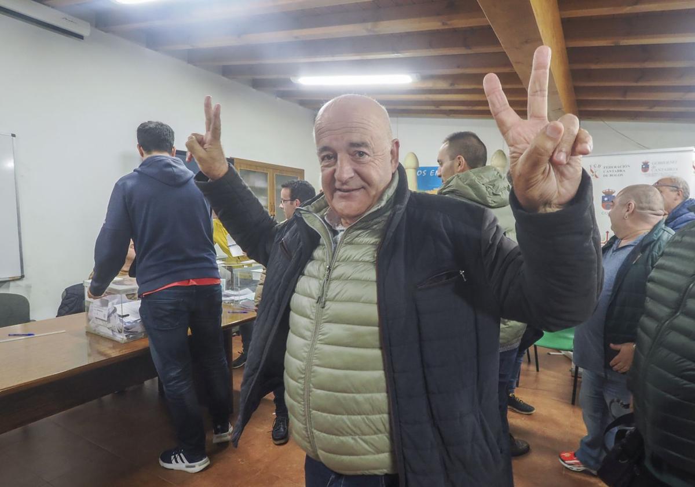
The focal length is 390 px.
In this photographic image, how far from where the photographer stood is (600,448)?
2125mm

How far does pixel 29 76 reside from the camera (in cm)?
342

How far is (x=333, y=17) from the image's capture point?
356 cm

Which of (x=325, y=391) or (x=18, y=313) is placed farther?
(x=18, y=313)

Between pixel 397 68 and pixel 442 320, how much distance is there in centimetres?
422

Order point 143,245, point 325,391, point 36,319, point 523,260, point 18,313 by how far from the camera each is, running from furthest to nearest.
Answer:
1. point 36,319
2. point 18,313
3. point 143,245
4. point 325,391
5. point 523,260

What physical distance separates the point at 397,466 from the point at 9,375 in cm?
164

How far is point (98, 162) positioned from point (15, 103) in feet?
2.59

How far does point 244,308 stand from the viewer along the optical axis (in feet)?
9.30

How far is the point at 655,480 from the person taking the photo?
1236 millimetres

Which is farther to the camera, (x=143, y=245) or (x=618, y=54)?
(x=618, y=54)

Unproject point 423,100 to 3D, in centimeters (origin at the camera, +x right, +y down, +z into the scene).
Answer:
(113, -214, 589)

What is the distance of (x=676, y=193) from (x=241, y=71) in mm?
4841

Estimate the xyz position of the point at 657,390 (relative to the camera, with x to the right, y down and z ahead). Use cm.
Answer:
(89, 42, 113)

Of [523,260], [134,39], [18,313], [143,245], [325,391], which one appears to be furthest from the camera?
[134,39]

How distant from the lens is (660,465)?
119 cm

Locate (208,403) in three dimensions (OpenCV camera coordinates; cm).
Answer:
(-84, 97, 239)

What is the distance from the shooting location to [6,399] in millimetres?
1735

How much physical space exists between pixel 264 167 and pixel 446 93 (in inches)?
111

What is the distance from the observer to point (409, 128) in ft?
23.2

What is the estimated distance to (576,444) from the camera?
248cm

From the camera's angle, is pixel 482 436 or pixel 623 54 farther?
pixel 623 54

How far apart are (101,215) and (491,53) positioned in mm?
4339
